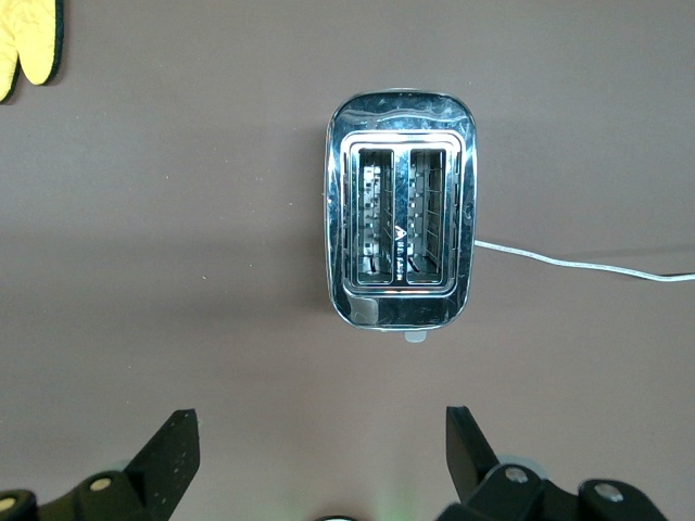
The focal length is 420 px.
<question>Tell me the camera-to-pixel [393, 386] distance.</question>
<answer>approx. 66.0 centimeters</answer>
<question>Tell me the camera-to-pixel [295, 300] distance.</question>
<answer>approx. 63.5 centimeters</answer>
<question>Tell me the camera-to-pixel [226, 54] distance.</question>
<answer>approx. 56.9 centimeters</answer>
